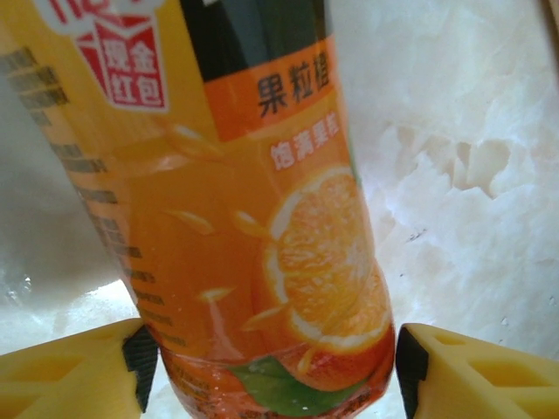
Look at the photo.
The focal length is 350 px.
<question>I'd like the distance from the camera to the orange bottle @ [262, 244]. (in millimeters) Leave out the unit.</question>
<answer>54</answer>
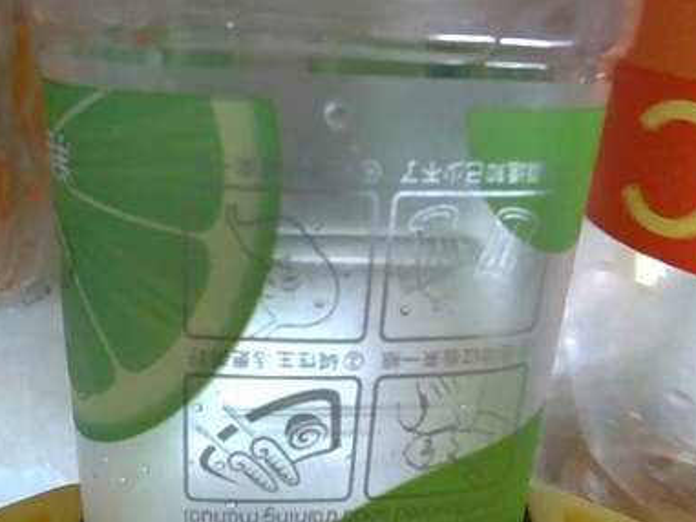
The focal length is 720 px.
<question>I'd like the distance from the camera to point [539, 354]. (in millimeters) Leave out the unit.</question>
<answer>70</answer>
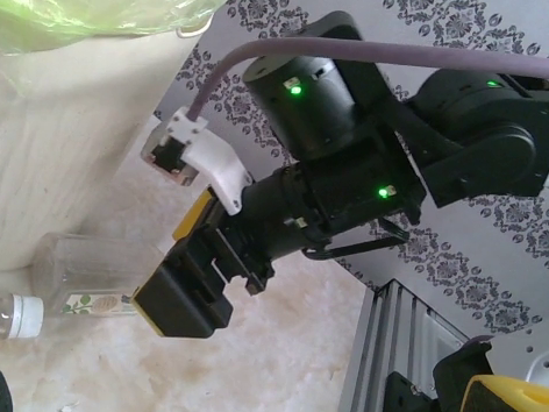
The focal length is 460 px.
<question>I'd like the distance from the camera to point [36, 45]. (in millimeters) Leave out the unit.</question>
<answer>233</answer>
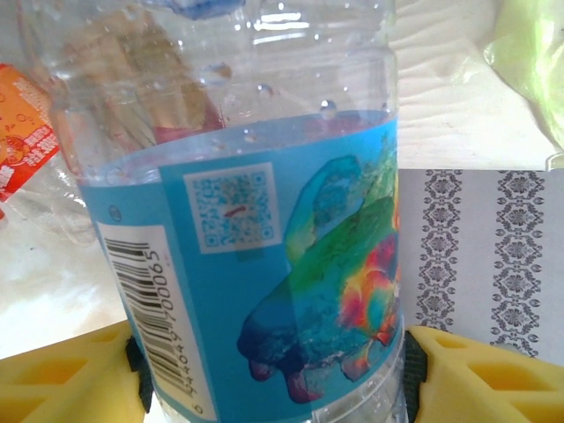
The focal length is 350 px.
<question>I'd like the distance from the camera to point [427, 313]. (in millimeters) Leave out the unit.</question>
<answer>692</answer>
